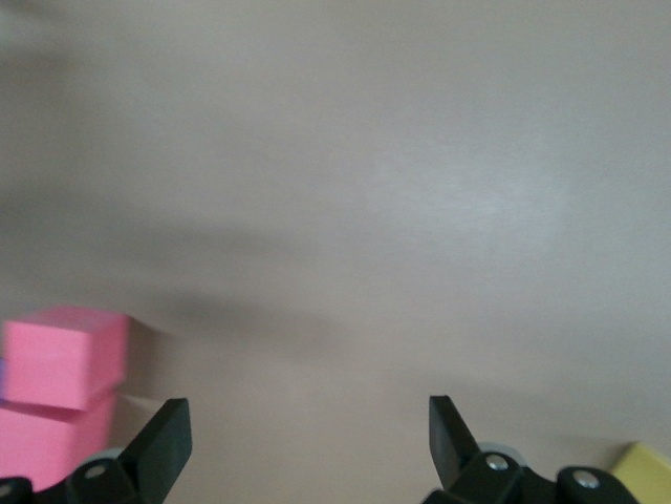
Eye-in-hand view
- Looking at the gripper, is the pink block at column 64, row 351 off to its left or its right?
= left
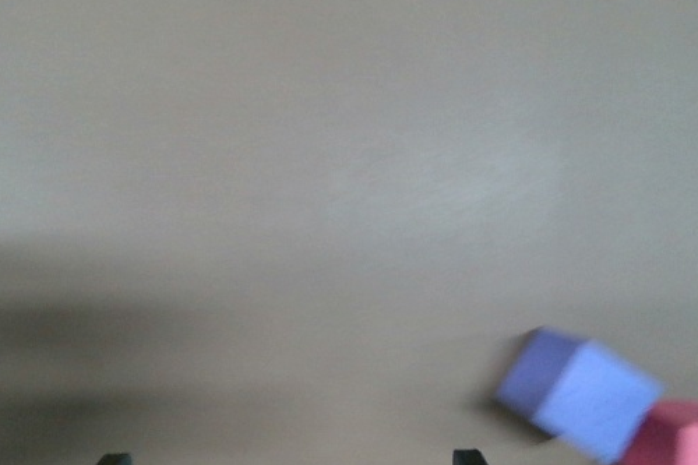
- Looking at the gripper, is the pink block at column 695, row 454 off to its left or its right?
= right
